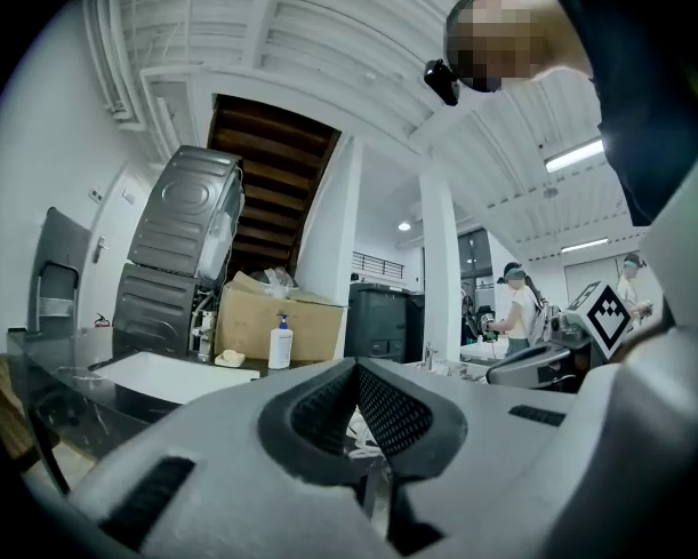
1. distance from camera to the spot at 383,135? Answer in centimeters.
Around 129.0 centimeters.
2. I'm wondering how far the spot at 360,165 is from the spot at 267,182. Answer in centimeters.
Around 111.2 centimeters, point to point.
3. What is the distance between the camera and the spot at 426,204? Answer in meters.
It's roughly 1.589 meters from the lens.
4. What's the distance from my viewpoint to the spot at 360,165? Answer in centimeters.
133.0 centimeters, roughly.
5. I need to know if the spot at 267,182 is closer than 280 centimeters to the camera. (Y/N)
Y
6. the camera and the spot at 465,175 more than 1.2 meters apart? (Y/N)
Y
